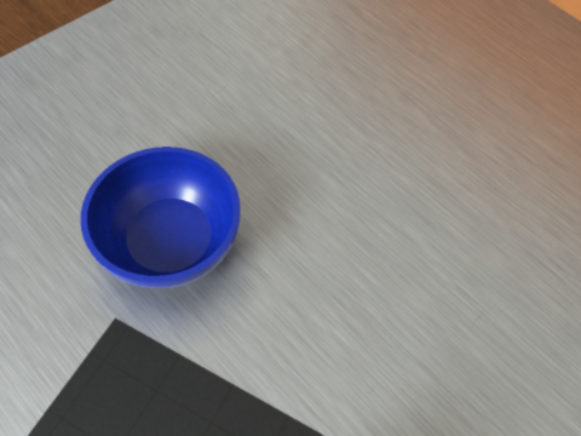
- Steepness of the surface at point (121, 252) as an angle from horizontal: 42°
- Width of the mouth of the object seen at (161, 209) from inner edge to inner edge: 11.2cm
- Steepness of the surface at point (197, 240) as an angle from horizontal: 0°
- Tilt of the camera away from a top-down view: 29°
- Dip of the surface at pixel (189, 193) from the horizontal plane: 42°
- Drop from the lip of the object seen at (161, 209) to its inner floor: 4.0cm
